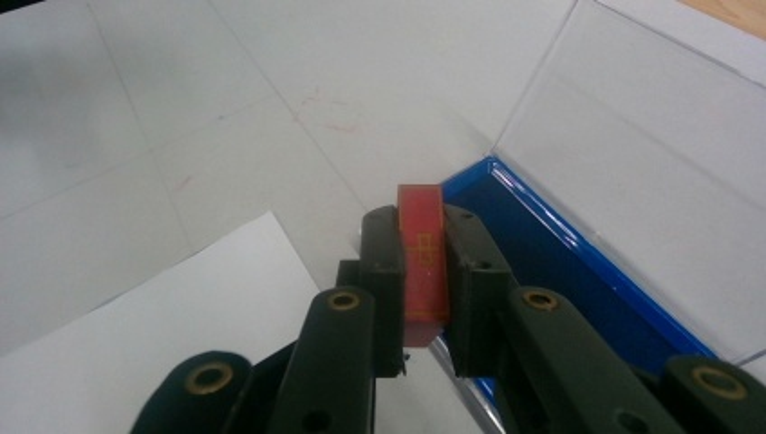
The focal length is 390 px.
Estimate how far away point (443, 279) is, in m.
0.088
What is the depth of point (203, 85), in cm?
28.5
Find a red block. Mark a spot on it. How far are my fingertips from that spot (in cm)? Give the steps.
Where the fingertips would meet: pixel (413, 239), depth: about 11.2 cm
Red block: pixel (421, 207), depth: about 9.8 cm
Ahead = object depth - fingertip depth = 9.8 - 11.2 = -1.4 cm
Right of the fingertips: about 0.1 cm
Down from the fingertips: about -0.9 cm
Total distance = sqrt(ahead^2 + right^2 + down^2) = sqrt((-1.4)^2 + 0.1^2 + (-0.9)^2) = 1.7 cm
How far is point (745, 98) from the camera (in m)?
0.244
